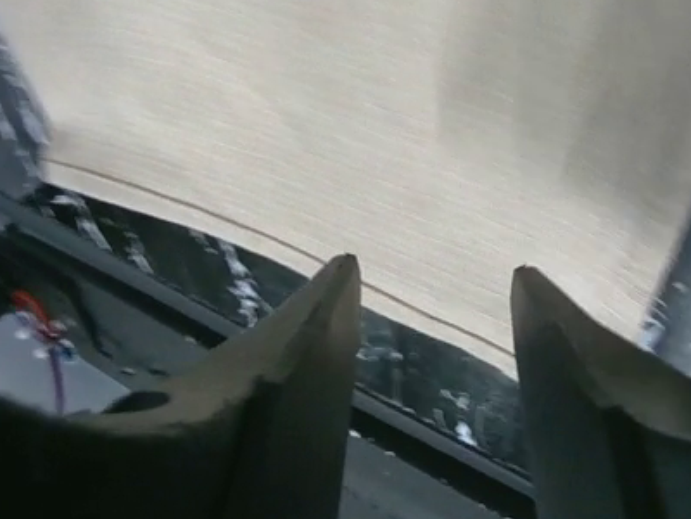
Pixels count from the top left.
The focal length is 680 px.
The left/right displacement of the cloth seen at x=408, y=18 relative to the tool tip is 5 mm to the left.
In the gripper's forward direction, the gap from the tips to the cloth measures 57 mm.
